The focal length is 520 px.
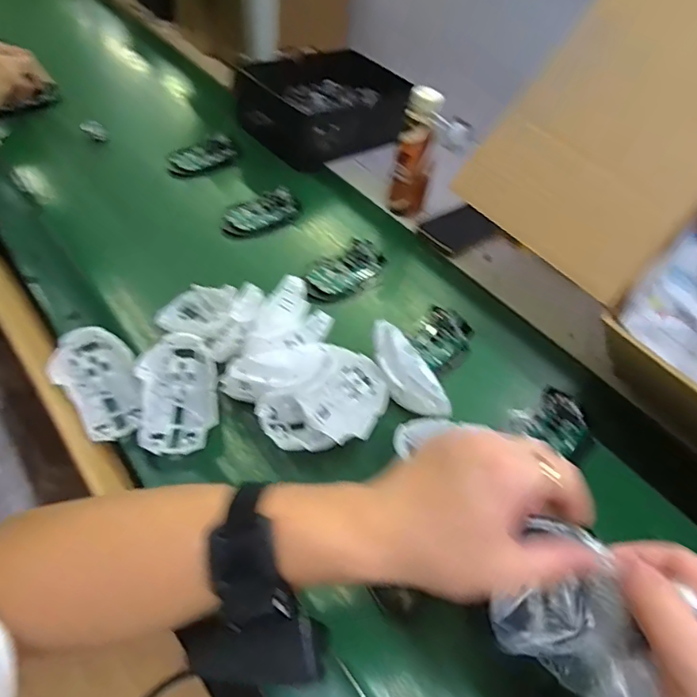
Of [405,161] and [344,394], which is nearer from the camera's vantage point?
[344,394]

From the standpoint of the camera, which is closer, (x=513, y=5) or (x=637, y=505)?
(x=637, y=505)

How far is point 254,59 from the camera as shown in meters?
0.819

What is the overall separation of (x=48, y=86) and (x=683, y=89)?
2.880 feet

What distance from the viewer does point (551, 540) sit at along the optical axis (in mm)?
285

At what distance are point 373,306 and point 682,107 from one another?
33.6cm

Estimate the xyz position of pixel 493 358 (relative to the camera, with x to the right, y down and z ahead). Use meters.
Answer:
(0.212, 0.014, 0.754)

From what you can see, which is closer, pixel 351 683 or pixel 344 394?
pixel 351 683

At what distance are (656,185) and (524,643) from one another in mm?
359

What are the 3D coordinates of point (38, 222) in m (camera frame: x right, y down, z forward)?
(-0.376, -0.152, 0.627)

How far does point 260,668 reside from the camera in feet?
0.877

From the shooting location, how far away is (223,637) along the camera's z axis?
0.911ft

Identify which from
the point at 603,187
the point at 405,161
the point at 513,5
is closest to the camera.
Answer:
the point at 603,187

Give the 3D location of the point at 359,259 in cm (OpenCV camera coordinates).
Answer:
(1.3, -11.2, 65.0)

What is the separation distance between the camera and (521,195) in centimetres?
45.4

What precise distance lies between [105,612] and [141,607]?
17mm

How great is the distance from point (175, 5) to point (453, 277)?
812 mm

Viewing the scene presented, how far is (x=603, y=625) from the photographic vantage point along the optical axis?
0.281 m

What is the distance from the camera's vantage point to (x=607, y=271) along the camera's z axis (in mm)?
438

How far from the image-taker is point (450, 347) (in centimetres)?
57.2

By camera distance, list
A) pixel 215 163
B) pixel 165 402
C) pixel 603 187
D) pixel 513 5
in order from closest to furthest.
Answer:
pixel 603 187 < pixel 165 402 < pixel 215 163 < pixel 513 5

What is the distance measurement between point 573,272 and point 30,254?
591mm

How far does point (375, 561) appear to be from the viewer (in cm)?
26.8
